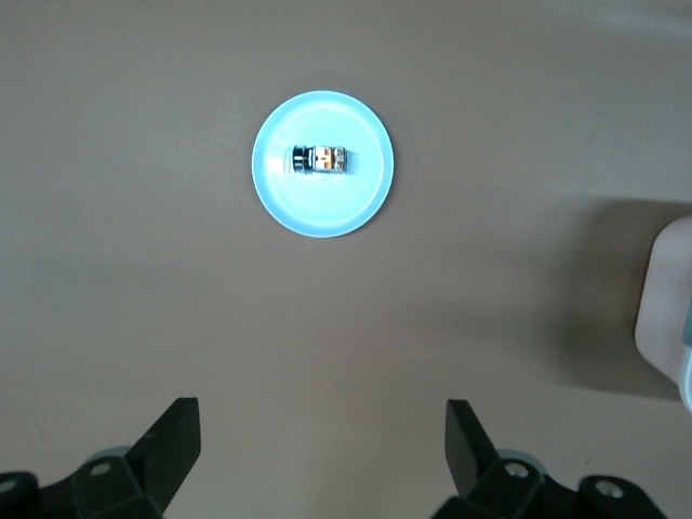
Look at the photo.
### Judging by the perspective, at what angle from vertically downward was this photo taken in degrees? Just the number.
10

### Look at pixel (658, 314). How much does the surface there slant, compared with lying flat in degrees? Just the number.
81

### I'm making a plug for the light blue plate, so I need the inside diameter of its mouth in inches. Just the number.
7

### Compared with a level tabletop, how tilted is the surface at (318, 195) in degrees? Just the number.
1

